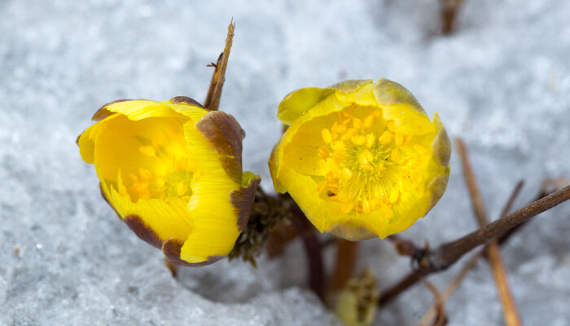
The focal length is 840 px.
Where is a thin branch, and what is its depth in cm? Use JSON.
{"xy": [219, 72], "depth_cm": 14.9}
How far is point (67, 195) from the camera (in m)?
0.17
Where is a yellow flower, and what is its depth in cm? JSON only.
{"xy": [360, 157], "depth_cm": 15.3}
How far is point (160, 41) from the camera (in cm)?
19.8
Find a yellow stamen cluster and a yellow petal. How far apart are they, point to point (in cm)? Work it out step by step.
Yellow stamen cluster: pixel (367, 162), depth ~ 15.1 cm
Yellow petal: pixel (300, 103), depth ~ 14.5 cm
Offset in the image plane ~ 1.6 cm
Depth offset = 15.1 - 14.5 = 0.6 cm
Straight-line distance = sqrt(offset in the image plane**2 + depth offset**2) = sqrt(1.6**2 + 0.6**2) = 1.7 cm
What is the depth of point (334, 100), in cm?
14.5
